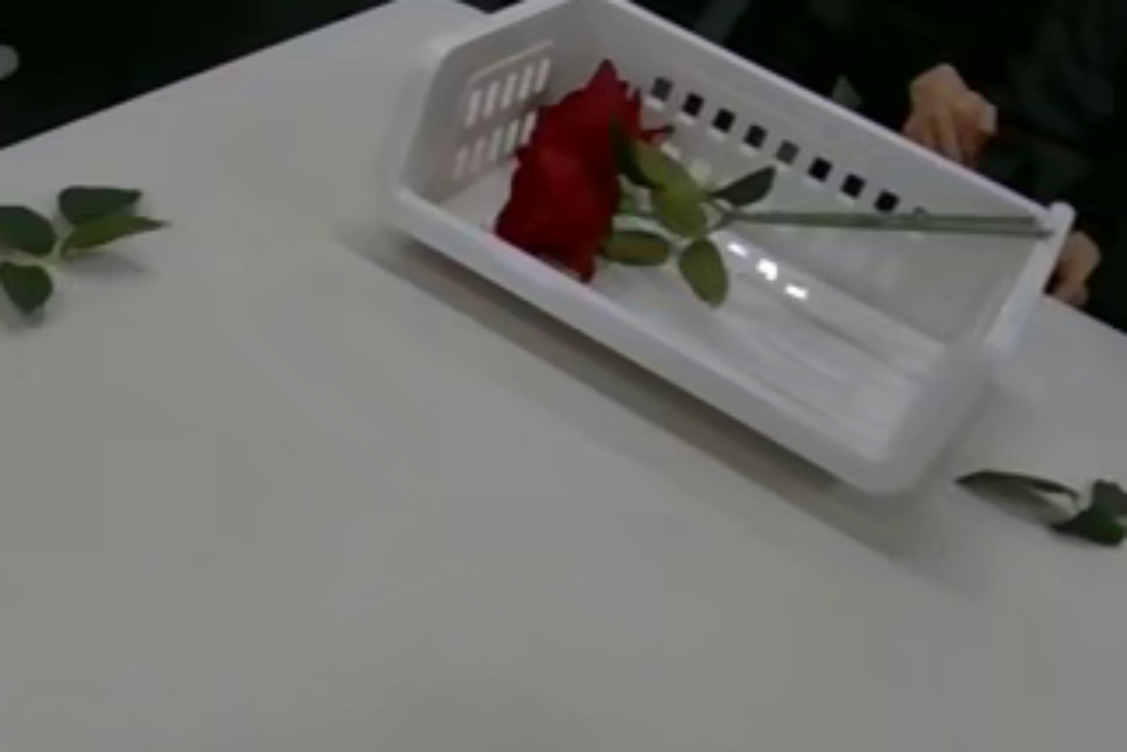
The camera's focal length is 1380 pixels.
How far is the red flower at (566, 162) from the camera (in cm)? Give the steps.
Actual span ≈ 6.3 cm
Edge pixels: (522, 147), (618, 180)
Span in the image = √((618 - 522)² + (180 - 147)²) = 102 px
Depth = focal length × actual span / span in the image = 1380 × 6.3 / 102 = 85.2 cm
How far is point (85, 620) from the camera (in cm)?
56.2
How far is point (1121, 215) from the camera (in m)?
1.066
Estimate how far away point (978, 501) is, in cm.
81.4
